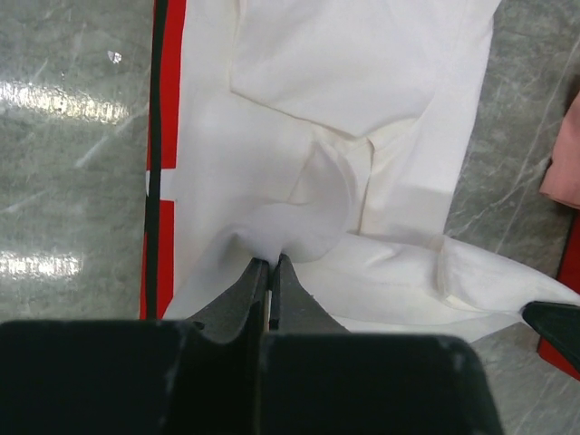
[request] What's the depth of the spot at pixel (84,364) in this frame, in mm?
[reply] About 31 mm.
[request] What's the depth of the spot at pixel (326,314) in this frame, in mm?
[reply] About 85 mm.
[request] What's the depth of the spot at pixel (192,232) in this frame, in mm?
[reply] About 240 mm.
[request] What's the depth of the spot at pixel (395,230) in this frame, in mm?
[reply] About 294 mm.
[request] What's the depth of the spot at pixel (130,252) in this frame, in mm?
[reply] About 228 mm.
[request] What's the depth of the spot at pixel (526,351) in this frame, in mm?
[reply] About 436 mm.
